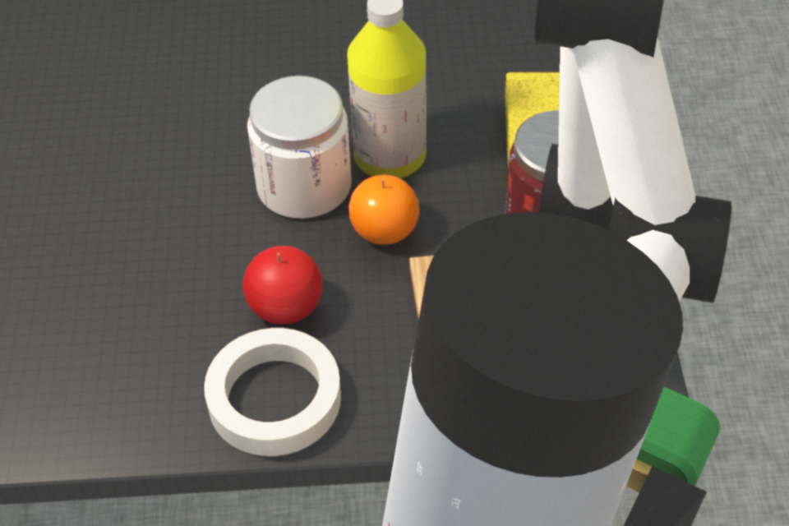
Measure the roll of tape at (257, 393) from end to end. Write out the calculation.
Physical size ≈ 10.5 cm
Edge pixels: (206, 401), (338, 382)
Apparent size = √((338 - 206)² + (401 - 382)²) = 133 px
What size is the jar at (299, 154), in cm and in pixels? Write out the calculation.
Physical size ≈ 12.5 cm
Edge pixels: (294, 76), (304, 217)
Apparent size = √((304 - 294)² + (217 - 76)²) = 141 px
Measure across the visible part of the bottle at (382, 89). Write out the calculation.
Physical size ≈ 6.6 cm
Edge pixels: (350, 89), (425, 89)
Apparent size = 425 - 350 = 75 px
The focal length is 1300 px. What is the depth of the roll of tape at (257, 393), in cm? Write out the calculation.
Distance = focal length · physical size / apparent size = 1300 · 10.5 / 133 = 102.6 cm
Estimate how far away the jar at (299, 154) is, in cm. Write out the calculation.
Distance = focal length · physical size / apparent size = 1300 · 12.5 / 141 = 115.2 cm
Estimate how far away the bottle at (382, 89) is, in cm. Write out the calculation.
Distance = focal length · physical size / apparent size = 1300 · 6.6 / 75 = 114.4 cm
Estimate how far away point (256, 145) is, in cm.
112.1
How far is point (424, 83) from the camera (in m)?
1.147
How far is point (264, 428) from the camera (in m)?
1.005
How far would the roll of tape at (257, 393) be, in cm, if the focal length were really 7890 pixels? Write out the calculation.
Distance = focal length · physical size / apparent size = 7890 · 10.5 / 133 = 622.9 cm
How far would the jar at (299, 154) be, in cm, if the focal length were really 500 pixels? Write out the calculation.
Distance = focal length · physical size / apparent size = 500 · 12.5 / 141 = 44.3 cm
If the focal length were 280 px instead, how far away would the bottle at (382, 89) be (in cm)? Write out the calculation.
Distance = focal length · physical size / apparent size = 280 · 6.6 / 75 = 24.6 cm
